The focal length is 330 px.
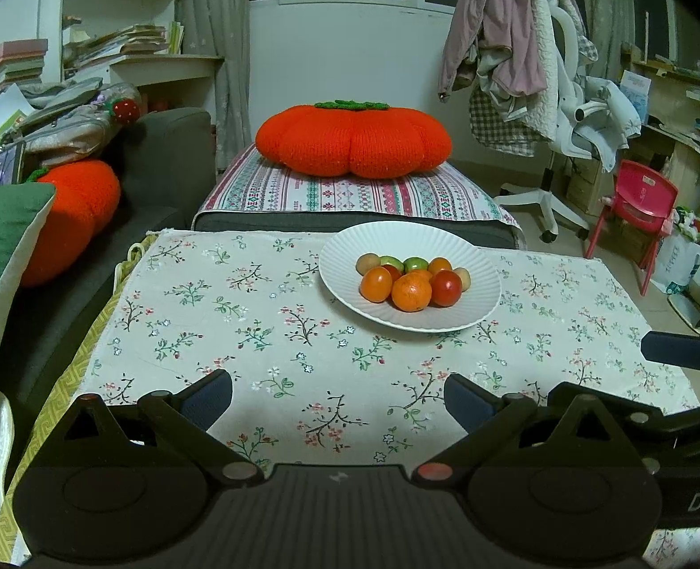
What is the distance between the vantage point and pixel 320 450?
23.7 centimetres

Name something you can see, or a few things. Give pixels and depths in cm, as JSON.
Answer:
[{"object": "white swivel chair", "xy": [566, 127], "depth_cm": 98.7}, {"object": "white ribbed plate", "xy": [446, 249], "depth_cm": 43.8}, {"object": "dark sofa", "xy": [170, 163], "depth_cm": 50.8}, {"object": "large orange pumpkin cushion", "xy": [354, 139], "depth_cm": 49.0}, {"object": "fruits", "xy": [411, 283], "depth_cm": 34.1}, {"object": "small orange pumpkin cushion", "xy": [77, 212], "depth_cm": 30.7}]

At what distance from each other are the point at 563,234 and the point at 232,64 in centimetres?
195.5

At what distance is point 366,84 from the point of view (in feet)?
5.62

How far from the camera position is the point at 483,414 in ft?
0.32

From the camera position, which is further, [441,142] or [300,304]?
[441,142]

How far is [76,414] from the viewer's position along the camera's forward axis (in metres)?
0.06

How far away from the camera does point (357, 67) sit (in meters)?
1.65

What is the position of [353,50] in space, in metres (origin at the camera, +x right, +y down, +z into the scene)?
(0.030, -1.360, 1.585)

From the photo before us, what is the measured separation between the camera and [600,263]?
1.718 feet

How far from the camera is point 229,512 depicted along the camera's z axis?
0.04 metres

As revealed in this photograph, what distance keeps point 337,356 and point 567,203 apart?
6.974ft

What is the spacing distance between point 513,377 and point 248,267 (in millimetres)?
346

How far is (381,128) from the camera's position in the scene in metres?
0.50

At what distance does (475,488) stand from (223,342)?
12.21 inches

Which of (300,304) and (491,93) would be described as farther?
(491,93)

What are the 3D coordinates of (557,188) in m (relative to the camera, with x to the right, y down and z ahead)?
(1.441, -0.677, 1.918)

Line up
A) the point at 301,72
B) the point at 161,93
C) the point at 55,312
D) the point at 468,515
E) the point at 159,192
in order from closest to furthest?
the point at 468,515, the point at 55,312, the point at 159,192, the point at 161,93, the point at 301,72
